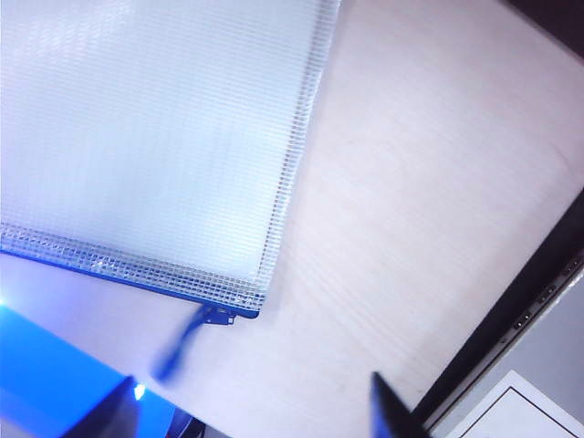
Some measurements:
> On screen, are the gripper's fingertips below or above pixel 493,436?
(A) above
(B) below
A
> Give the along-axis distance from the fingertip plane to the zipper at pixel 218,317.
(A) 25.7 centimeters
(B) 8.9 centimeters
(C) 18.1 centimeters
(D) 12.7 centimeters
D
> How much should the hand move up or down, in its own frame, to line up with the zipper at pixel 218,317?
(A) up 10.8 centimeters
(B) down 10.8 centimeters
B
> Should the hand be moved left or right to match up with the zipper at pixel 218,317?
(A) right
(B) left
B
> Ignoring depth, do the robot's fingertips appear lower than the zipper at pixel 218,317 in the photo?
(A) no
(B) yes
B
